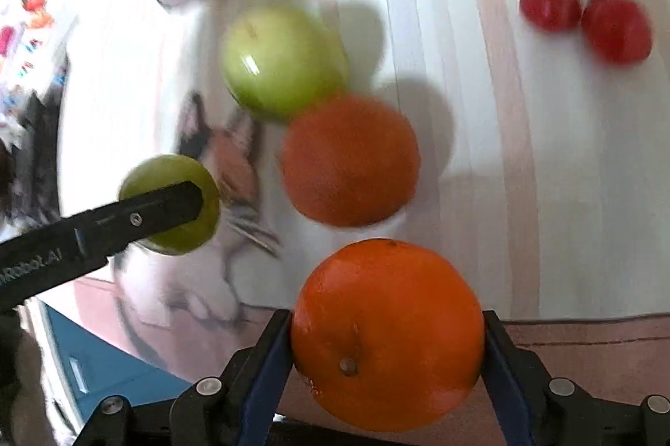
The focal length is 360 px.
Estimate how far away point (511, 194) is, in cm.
14.2
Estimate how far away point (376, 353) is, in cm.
8.7
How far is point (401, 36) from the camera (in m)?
0.15
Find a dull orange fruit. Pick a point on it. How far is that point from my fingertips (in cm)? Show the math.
Where the fingertips would meet: pixel (387, 323), depth ≈ 12.9 cm
Dull orange fruit: pixel (349, 160), depth ≈ 12.6 cm
Ahead = object depth - fingertip depth = 12.6 - 12.9 = -0.3 cm
Right of the fingertips ≈ -1.4 cm
Down from the fingertips ≈ -6.0 cm
Total distance = √(ahead² + right² + down²) = √((-0.3)² + (-1.4)² + (-6.0)²) = 6.2 cm
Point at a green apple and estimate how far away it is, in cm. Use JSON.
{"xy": [284, 61], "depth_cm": 13.1}
